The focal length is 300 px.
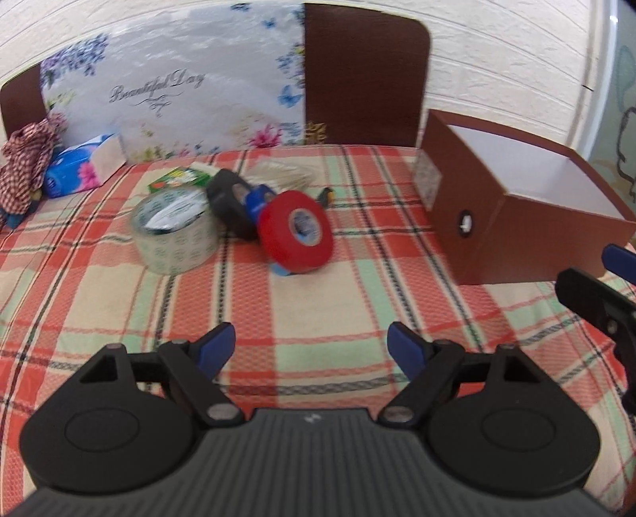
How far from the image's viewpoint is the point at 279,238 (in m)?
0.237

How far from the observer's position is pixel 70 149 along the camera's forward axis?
0.362 metres

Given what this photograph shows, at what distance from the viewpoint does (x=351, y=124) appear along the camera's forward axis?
456 millimetres

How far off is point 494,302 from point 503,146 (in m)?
0.231

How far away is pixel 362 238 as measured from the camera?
0.983 feet

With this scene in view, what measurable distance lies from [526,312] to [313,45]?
0.444 meters

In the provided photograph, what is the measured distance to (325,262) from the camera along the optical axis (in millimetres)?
261

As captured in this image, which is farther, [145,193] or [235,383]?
[145,193]

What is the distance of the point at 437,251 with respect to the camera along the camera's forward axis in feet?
0.946

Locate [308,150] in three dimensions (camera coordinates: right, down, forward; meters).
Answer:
(-0.002, -0.164, 0.438)

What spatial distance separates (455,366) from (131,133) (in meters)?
0.539

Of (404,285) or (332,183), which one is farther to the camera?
(332,183)

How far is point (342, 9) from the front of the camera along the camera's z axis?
0.327 m

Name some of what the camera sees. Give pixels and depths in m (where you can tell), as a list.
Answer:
- blue roll (260, 198): 0.268 m
- green packet (179, 179): 0.335 m
- clear tape roll (174, 230)
- tissue box (83, 169): 0.343 m
- open brown box (516, 235): 0.204 m
- black roll (229, 198): 0.255 m

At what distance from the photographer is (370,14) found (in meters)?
0.334

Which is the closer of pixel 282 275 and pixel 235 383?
pixel 235 383

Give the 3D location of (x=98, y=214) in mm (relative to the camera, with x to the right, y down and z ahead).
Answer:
(-279, -57, 317)

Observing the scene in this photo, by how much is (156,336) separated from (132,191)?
0.253m
